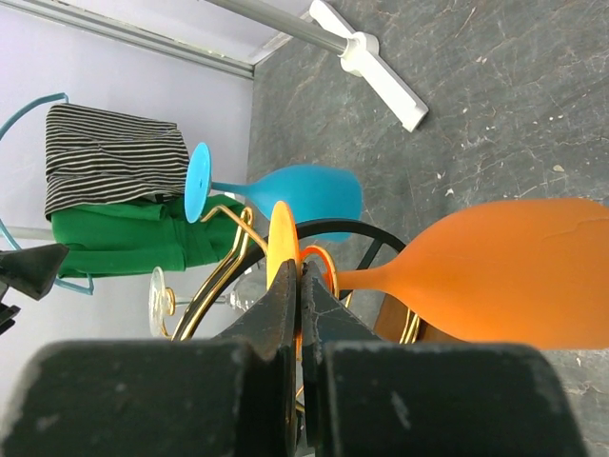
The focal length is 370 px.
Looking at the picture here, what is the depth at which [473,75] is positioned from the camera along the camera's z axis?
39.7cm

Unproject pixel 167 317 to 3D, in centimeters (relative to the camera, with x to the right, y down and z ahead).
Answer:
(-14.0, 9.0, 37.9)

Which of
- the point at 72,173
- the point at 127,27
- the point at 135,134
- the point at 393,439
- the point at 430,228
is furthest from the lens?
the point at 127,27

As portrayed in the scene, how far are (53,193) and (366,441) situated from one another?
63.9 centimetres

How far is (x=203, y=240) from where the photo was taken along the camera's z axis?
0.66 metres

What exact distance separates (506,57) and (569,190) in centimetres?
15.1

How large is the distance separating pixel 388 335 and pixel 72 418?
454 millimetres

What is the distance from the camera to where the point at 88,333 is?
2.664 feet

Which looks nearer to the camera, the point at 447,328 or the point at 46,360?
the point at 46,360

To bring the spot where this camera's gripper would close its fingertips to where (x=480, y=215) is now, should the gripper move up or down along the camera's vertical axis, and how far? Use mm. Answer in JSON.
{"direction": "up", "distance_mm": 24}

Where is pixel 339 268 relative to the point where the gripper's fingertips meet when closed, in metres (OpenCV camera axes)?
(0.056, 0.042, 0.425)

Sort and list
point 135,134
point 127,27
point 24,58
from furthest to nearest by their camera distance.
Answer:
point 127,27 → point 24,58 → point 135,134

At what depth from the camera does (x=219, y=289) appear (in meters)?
0.27

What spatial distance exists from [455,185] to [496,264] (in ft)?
0.87

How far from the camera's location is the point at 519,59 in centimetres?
35.6

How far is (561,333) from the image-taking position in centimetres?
16.3

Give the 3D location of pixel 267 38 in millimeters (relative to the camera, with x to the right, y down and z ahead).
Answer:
(-81, -422, 815)

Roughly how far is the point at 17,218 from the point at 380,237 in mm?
760

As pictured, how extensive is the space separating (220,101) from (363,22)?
0.48 meters

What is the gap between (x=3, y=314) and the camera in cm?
38.1

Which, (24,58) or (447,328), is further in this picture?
(24,58)

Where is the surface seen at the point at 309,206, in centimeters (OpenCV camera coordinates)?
(0.5, -2.4, 37.2)

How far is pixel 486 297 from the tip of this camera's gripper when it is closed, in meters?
0.09

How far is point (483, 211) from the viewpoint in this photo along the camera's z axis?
0.590 feet

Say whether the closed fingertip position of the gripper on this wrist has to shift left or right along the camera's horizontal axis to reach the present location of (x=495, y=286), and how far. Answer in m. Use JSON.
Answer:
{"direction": "right", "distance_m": 0.086}

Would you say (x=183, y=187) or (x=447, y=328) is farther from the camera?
(x=183, y=187)

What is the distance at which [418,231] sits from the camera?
448mm
